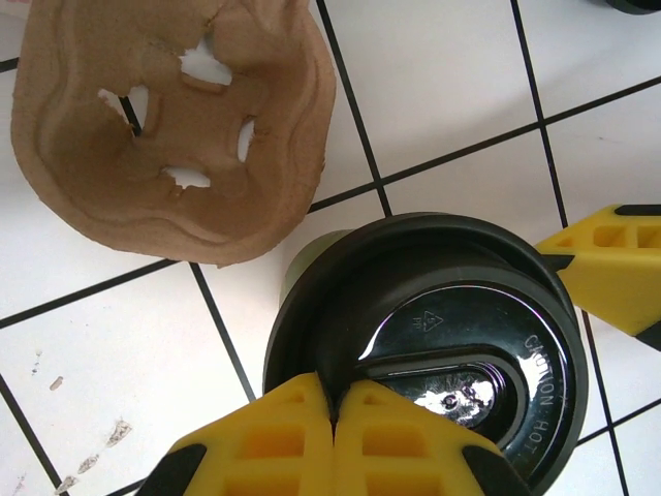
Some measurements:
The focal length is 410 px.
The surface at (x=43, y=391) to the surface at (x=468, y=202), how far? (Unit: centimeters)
23.1 centimetres
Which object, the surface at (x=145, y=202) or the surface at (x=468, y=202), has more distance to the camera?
the surface at (x=468, y=202)
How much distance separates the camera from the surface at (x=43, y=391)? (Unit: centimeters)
19.0 centimetres
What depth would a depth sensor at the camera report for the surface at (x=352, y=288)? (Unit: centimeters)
9.3 centimetres
